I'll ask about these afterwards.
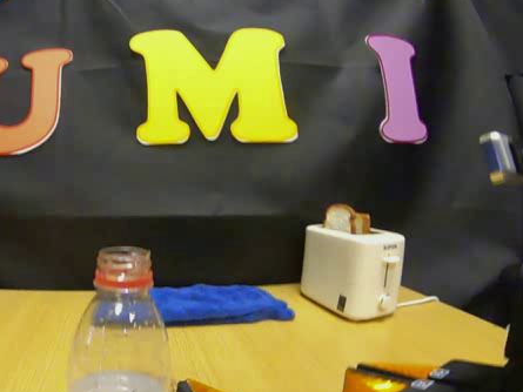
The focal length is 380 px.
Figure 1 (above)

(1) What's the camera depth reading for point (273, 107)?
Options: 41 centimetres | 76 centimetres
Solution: 76 centimetres
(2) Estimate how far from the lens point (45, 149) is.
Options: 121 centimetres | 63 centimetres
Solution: 63 centimetres
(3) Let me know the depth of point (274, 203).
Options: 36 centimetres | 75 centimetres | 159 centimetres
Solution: 75 centimetres
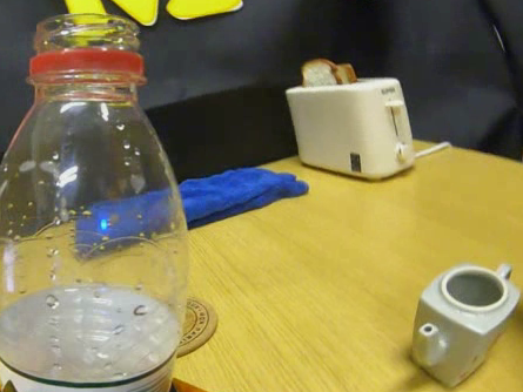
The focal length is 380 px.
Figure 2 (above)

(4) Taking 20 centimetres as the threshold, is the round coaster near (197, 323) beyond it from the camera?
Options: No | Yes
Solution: Yes
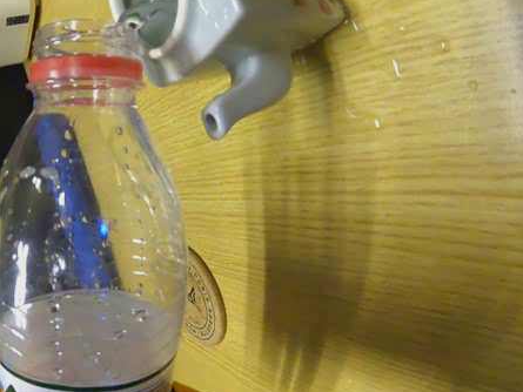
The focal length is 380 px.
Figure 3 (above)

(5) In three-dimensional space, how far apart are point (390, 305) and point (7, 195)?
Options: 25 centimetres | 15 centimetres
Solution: 15 centimetres
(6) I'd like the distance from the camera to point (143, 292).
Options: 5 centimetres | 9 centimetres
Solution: 9 centimetres
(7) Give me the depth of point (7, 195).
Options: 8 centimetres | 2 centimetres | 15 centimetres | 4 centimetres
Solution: 8 centimetres
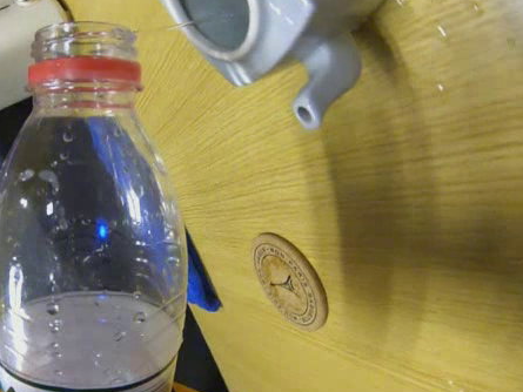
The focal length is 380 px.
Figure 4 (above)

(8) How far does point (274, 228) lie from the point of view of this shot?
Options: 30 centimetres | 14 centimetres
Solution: 30 centimetres
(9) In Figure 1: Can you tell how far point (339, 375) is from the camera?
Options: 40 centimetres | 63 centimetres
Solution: 40 centimetres
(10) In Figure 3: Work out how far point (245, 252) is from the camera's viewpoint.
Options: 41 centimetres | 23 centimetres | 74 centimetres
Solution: 23 centimetres
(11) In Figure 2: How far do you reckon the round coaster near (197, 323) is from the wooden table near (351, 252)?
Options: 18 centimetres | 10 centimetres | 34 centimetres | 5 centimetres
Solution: 18 centimetres
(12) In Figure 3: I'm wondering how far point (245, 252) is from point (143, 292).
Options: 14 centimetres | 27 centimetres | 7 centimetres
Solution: 14 centimetres
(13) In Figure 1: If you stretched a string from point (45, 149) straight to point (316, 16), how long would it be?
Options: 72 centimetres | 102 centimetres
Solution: 72 centimetres
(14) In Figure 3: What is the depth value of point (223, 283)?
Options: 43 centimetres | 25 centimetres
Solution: 25 centimetres
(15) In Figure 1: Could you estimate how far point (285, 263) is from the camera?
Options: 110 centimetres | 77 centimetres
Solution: 77 centimetres
